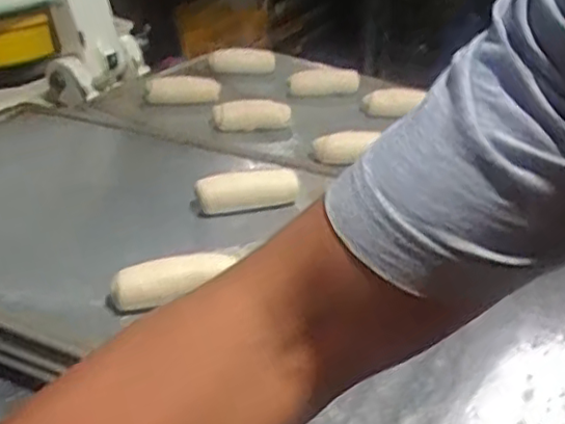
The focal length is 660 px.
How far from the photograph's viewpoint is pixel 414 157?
0.239m

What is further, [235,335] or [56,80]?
[56,80]

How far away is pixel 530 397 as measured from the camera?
1.634 ft

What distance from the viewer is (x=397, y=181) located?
23.7 centimetres

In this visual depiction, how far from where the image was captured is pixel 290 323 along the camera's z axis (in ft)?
0.835

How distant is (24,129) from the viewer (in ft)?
2.600

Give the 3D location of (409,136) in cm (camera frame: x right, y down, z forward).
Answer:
(4.7, -2.8, 24.7)

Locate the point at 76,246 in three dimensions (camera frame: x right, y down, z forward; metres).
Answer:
(-0.232, 0.039, 0.740)

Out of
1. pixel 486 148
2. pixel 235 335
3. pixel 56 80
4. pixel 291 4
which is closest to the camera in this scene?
pixel 486 148

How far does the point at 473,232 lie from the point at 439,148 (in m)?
0.032

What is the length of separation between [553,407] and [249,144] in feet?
1.512

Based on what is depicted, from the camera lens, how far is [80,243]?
743mm

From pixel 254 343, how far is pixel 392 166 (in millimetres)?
85

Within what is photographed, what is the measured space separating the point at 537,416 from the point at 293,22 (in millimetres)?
2564

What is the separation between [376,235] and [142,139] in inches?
22.20

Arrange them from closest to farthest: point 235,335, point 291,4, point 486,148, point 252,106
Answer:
point 486,148
point 235,335
point 252,106
point 291,4

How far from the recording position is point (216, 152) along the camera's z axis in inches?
30.37

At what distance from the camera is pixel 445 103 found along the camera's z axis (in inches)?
9.55

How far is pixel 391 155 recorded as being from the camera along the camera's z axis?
0.248m

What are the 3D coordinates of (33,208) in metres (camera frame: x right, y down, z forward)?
(-0.271, -0.004, 0.715)

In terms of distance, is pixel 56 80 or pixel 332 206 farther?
pixel 56 80

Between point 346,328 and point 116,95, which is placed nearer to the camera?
point 346,328

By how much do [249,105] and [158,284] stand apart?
15.28 inches
